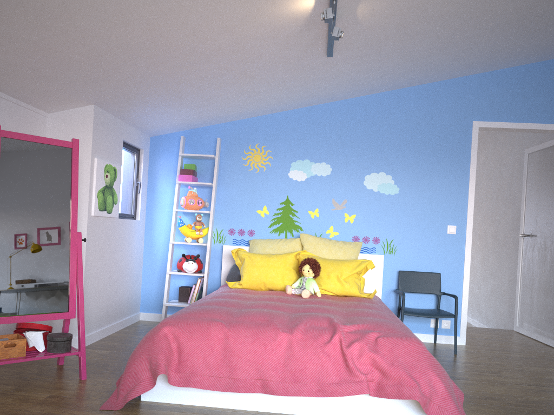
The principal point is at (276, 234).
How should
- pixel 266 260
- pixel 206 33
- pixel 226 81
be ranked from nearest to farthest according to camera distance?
pixel 206 33, pixel 226 81, pixel 266 260

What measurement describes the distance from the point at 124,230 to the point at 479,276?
5.37 meters

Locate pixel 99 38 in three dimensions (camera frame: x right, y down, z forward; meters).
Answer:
(-0.96, -1.06, 2.60)

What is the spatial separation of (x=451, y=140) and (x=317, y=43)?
2000 mm

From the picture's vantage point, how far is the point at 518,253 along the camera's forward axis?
232 inches

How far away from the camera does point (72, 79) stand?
10.1 feet

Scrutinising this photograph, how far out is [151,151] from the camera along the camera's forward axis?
4811mm

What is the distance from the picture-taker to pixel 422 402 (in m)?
2.31

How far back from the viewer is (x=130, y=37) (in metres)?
2.64

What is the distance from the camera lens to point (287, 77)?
374 cm

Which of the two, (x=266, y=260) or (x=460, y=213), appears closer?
(x=266, y=260)

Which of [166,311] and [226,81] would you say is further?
[166,311]

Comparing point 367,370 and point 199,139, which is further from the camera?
point 199,139

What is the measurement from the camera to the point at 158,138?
15.8ft

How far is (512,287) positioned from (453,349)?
220 centimetres

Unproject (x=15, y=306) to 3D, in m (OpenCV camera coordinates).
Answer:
(-1.51, 0.42, 2.78)

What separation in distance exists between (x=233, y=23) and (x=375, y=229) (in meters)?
2.54

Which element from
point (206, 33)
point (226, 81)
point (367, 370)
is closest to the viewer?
point (367, 370)

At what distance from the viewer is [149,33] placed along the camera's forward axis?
2.64 metres

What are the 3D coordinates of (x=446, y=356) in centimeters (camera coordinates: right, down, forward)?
(142, 104, 403)

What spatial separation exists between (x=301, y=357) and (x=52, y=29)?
6.92 feet

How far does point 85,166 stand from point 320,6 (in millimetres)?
2071

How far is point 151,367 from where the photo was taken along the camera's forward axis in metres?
2.48
